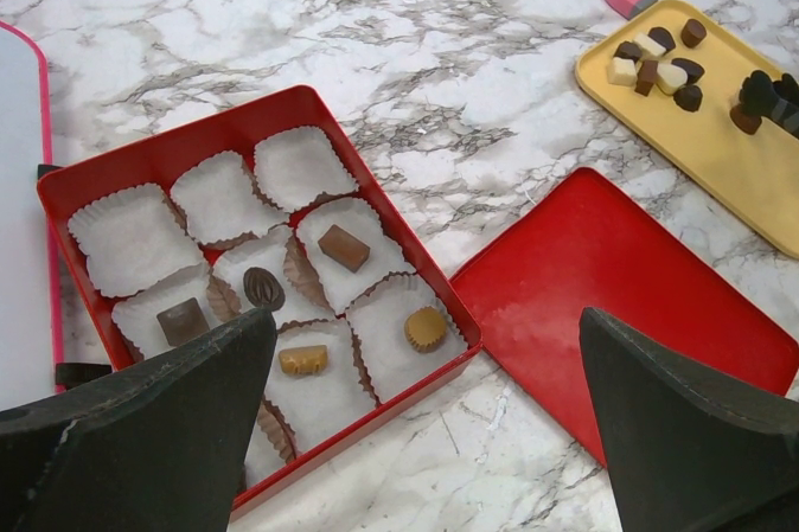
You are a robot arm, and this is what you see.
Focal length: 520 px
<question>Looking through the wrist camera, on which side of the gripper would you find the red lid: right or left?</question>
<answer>right</answer>
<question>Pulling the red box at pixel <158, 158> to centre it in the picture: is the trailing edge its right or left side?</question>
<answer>left</answer>
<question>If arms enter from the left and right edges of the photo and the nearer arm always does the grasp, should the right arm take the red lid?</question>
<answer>yes</answer>
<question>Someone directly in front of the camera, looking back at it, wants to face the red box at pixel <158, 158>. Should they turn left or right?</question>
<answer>right</answer>
